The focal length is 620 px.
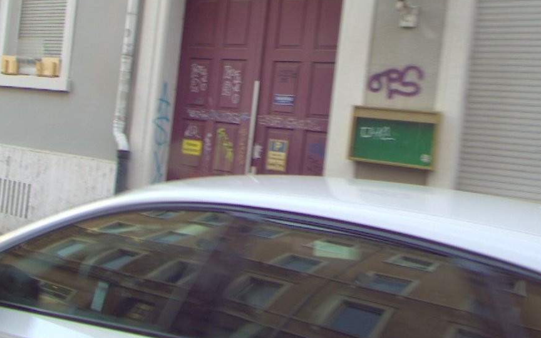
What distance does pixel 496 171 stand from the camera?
16.4ft

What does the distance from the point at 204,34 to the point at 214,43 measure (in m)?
0.17

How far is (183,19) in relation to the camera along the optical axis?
264 inches

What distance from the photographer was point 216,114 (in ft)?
21.5

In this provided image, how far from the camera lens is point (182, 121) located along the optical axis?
675 cm

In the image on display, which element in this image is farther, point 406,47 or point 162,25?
point 162,25

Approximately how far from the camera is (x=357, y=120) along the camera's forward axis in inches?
213

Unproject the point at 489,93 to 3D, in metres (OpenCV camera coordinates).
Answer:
(1.77, -0.59, 5.06)

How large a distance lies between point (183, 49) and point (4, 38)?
2.70 metres

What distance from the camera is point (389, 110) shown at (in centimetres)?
510

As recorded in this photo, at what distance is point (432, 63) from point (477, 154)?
801mm

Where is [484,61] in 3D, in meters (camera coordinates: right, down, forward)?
(1.74, -0.84, 5.07)

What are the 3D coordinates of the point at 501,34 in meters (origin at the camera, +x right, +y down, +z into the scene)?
(1.85, -1.04, 5.03)

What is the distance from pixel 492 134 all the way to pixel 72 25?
4.83m

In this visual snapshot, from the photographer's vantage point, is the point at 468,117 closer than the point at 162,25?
Yes

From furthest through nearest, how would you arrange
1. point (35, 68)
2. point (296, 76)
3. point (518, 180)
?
point (35, 68)
point (296, 76)
point (518, 180)

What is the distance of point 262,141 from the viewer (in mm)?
6250

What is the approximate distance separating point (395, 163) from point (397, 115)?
1.24 feet

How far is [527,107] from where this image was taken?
4899mm

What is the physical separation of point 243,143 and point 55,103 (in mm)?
2520

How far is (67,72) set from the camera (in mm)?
7225

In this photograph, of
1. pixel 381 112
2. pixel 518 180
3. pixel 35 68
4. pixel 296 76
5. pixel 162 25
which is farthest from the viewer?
pixel 35 68

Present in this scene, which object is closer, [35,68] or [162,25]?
[162,25]
